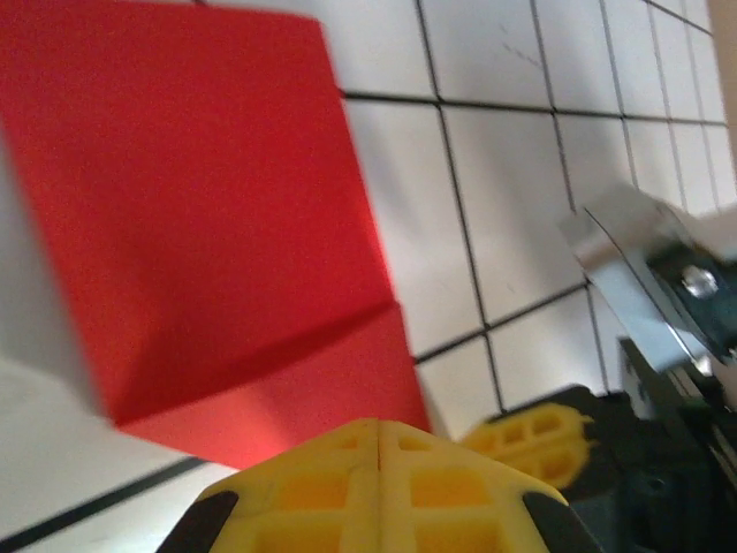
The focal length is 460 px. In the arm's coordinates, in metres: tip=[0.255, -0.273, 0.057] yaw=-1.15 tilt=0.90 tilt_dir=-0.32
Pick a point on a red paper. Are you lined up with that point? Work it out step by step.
Red paper: pixel (185, 164)
Where the gripper would land if lowered vertically: (275, 421)
Error right in the image ~ -0.027 m
Error up in the image ~ 0.070 m
Image right, in the arm's axes = (cos(yaw), sin(yaw)) = (cos(-1.15), sin(-1.15)) = (0.408, -0.913)
Image up, in the arm's axes = (-sin(yaw), cos(yaw)) = (0.913, 0.408)
Move = error right * image right + error up * image up = -0.027 * (0.408, -0.913) + 0.070 * (0.913, 0.408) = (0.053, 0.053) m
Target = tip + move = (0.255, -0.273) + (0.053, 0.053) = (0.308, -0.220) m
Distance to move = sqrt(0.053**2 + 0.053**2) = 0.075 m
Lined up (within 0.02 m)? 0.075 >= 0.02, so no
